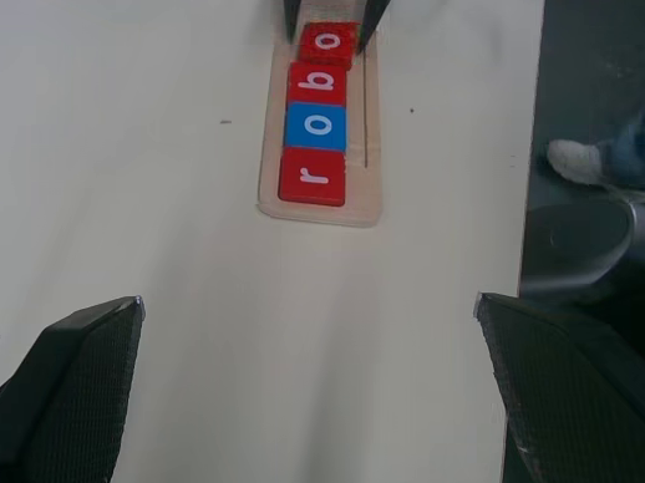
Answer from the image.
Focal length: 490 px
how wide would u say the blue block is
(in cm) 2.9 cm
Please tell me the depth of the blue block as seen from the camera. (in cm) 24.5 cm
